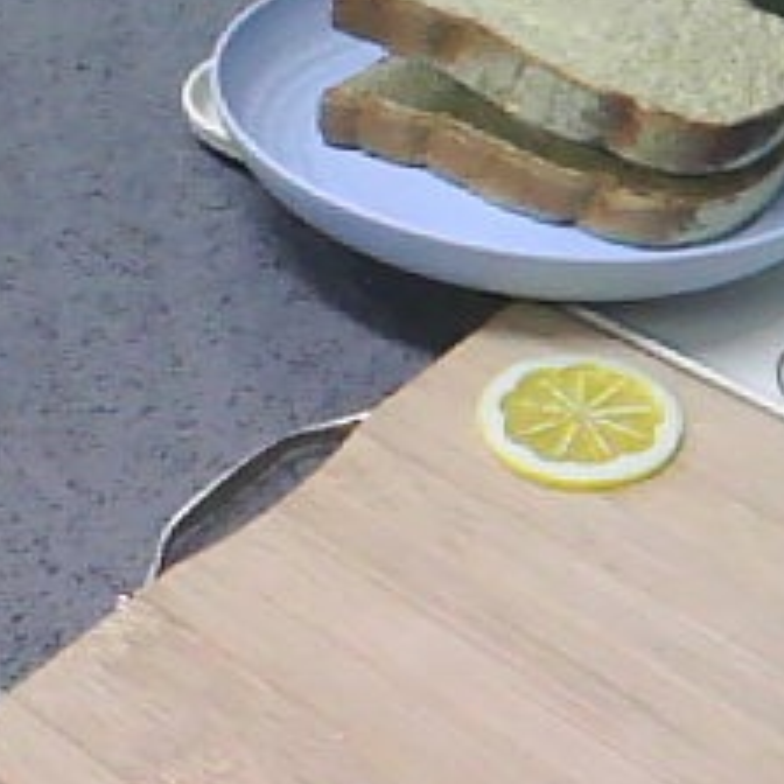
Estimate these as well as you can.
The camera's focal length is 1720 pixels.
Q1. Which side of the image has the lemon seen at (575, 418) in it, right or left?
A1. right

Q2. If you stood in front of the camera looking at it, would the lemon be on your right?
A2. no

